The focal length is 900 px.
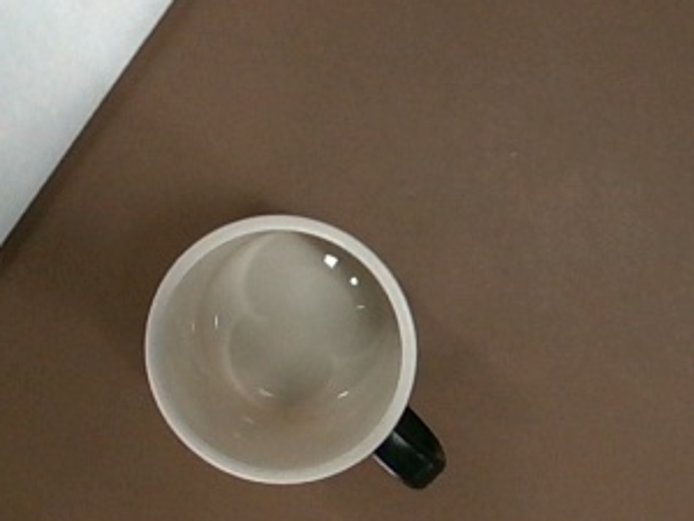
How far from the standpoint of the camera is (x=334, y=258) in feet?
1.29

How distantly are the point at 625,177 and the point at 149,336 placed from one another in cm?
21.4

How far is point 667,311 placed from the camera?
0.39 metres

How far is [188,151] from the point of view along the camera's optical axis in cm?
39.6

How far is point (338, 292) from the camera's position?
0.40m

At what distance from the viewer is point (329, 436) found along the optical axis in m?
0.35

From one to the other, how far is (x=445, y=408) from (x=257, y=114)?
15.3cm

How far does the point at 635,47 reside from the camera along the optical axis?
38.7cm

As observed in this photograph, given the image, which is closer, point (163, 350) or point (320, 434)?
point (163, 350)

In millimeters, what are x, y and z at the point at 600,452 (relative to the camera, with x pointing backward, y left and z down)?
(-395, -115, 87)

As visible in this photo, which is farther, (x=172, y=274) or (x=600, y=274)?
(x=600, y=274)

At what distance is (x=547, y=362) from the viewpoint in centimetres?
39.5

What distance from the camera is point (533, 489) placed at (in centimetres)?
39.7

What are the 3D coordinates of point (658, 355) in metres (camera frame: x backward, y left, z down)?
(-0.392, -0.139, 0.043)

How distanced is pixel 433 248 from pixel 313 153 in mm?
67

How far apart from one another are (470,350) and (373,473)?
0.233 ft

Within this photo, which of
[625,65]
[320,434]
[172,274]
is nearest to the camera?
[172,274]

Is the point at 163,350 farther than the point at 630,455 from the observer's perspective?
No

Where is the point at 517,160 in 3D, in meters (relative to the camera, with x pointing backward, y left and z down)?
(-0.391, -0.074, -0.043)

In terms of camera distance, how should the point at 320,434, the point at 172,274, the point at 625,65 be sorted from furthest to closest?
the point at 625,65 > the point at 320,434 > the point at 172,274

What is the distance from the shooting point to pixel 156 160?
15.60 inches

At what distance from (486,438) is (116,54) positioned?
23.2cm
